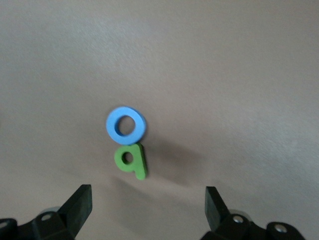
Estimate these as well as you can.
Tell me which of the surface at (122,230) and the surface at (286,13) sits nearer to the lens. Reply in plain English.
The surface at (286,13), by the look of it.
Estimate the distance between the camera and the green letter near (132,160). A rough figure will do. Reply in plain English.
18 cm or so.
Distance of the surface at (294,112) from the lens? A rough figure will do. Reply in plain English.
It's about 16 cm away.
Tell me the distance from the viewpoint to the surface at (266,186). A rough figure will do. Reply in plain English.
That's 17 cm.
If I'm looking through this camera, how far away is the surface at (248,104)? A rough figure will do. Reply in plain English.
The camera is 16 cm from the surface at (248,104).
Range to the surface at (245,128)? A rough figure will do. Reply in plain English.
It's 17 cm away.
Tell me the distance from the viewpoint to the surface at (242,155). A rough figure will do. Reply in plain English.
17 cm from the camera.
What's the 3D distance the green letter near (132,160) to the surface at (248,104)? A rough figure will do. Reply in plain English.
Approximately 11 cm.
